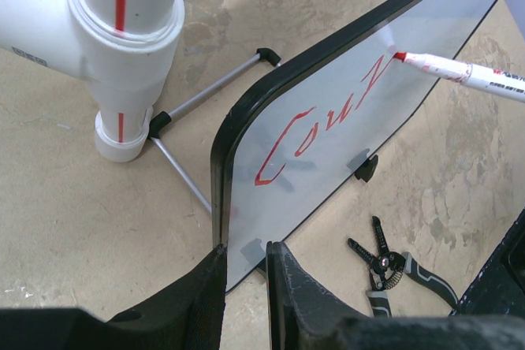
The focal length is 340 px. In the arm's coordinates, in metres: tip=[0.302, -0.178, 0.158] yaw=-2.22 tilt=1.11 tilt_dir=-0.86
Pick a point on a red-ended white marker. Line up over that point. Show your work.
Red-ended white marker: pixel (495, 82)
Where the gripper would land: (189, 257)
Gap right in the picture ≈ 0.091 m
Gap up in the picture ≈ 0.072 m
Picture right, in the arm's axes = (cos(yaw), sin(yaw)) = (cos(-2.22), sin(-2.22)) = (-0.605, -0.797)
Picture up, in the arm's axes = (-sin(yaw), cos(yaw)) = (0.797, -0.605)
Move = gap right × picture right + gap up × picture up = 0.091 × (-0.605, -0.797) + 0.072 × (0.797, -0.605) = (0.002, -0.116) m
New position = tip + move = (0.302, -0.178) + (0.002, -0.116) = (0.304, -0.294) m
Length of the move = √(0.002² + (-0.116)²) = 0.116 m
Lined up before moving (within 0.02 m)? 0.116 ≥ 0.02, so no
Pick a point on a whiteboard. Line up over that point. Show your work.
Whiteboard: pixel (324, 109)
Where the gripper would land: (189, 257)
Gap right in the picture ≈ 0.016 m
Gap up in the picture ≈ 0.052 m
Picture right, in the arm's axes = (cos(yaw), sin(yaw)) = (cos(-2.22), sin(-2.22)) = (-0.605, -0.797)
Picture up, in the arm's axes = (-sin(yaw), cos(yaw)) = (0.797, -0.605)
Move = gap right × picture right + gap up × picture up = 0.016 × (-0.605, -0.797) + 0.052 × (0.797, -0.605) = (0.032, -0.044) m
New position = tip + move = (0.302, -0.178) + (0.032, -0.044) = (0.334, -0.222) m
Length of the move = √(0.032² + (-0.044)²) = 0.054 m
Lined up before moving (within 0.02 m)? 0.054 ≥ 0.02, so no
